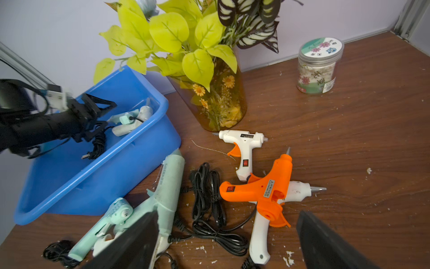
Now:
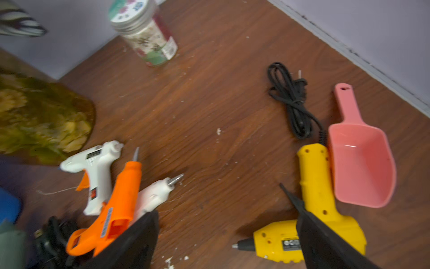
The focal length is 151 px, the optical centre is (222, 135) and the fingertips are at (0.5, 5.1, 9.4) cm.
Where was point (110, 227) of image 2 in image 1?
[272, 193]
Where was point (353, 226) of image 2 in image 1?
out of view
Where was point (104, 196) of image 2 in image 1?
[251, 169]
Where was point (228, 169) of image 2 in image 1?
[376, 210]
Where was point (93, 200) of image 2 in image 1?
[244, 167]
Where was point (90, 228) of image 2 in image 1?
[245, 185]
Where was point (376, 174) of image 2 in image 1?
out of view
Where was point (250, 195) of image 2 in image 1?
[405, 251]
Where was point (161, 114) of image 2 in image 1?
[306, 131]
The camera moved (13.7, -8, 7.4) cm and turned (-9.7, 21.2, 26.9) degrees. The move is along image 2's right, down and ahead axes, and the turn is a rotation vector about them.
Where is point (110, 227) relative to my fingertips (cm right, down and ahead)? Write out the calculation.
In image 1: (272, 193)
Lens distortion: small
Without the rotation = (272, 193) rotated by (9.7, -21.2, -26.9) degrees = (228, 150)
Shift in x = 228 - 110 = 118 px
Pixels from centre = 228 - 222 = 6 px
Depth = (focal length * move right - pixels from centre * move ahead) / shift = (151 * 13.7 - 6 * 7.4) / 118 = (2068.7 - 44.4) / 118 = 2024.3 / 118 = 17.2 cm
Right of the camera: about -12.9 cm
Down from the camera: about 9.9 cm
Offset = (right, down, depth) - fingertips = (-12.9, 9.9, 17.2) - (0.5, 5.1, 9.4) = (-13.4, 4.8, 7.8) cm
Would the fingertips close on that exact spot? no
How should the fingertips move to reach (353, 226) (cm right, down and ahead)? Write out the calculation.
In image 1: out of view, so can't triangulate
Depth: about 15.3 cm
Right of the camera: about 13.3 cm
Down from the camera: about 8.7 cm
Offset = (right, down, depth) - fingertips = (13.3, 8.7, 15.3) - (0.5, 5.1, 9.4) = (12.8, 3.6, 5.9) cm
Would the fingertips close on that exact spot? no
